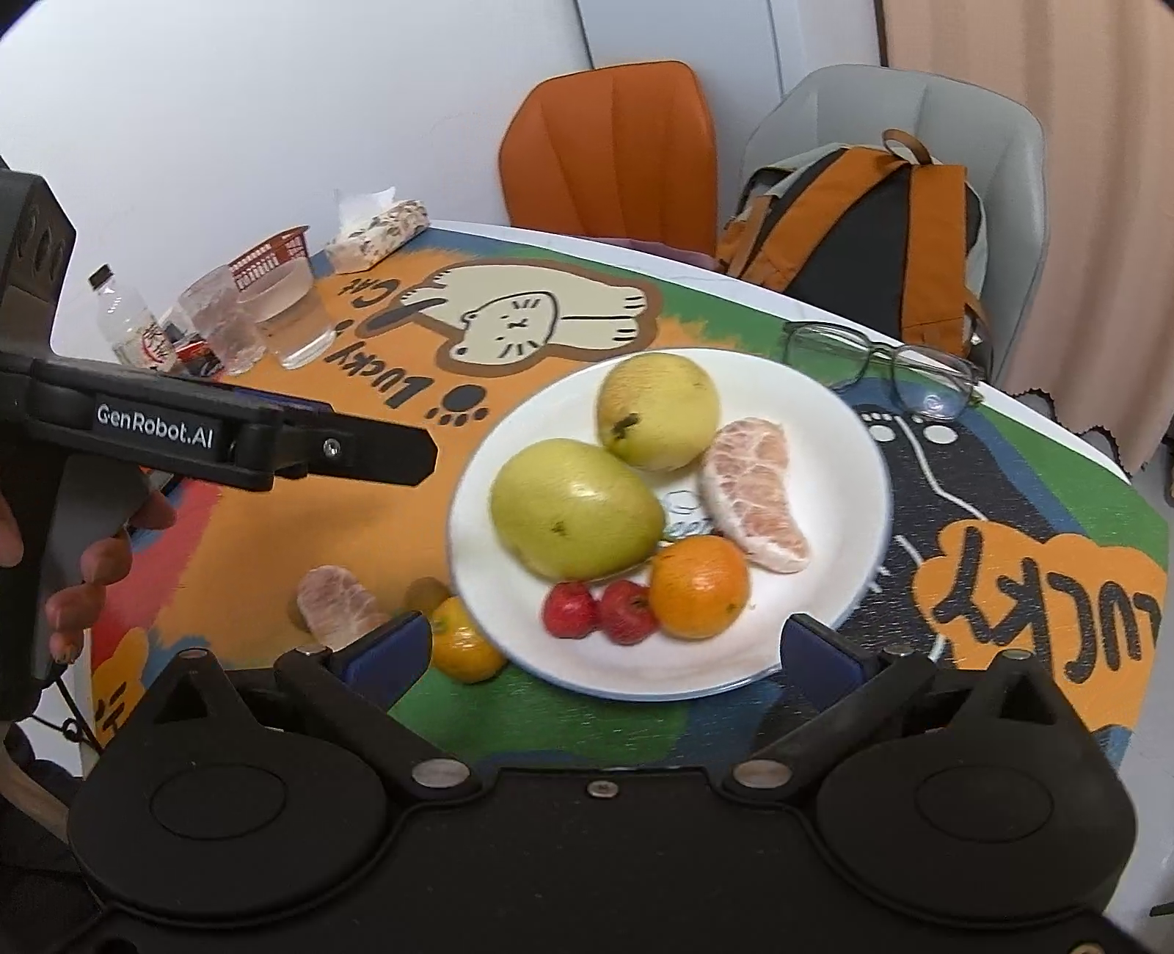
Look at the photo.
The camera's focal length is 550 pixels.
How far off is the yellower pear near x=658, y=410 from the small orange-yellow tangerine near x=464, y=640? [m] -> It comes to 0.131 m.
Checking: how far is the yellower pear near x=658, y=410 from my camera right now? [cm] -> The yellower pear near x=658, y=410 sits about 24.3 cm away.
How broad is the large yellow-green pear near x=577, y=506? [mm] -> Around 71 mm across.
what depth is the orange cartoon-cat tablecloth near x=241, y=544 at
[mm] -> Close to 344 mm.
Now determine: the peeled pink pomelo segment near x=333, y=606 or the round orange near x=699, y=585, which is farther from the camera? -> The peeled pink pomelo segment, I'd say.
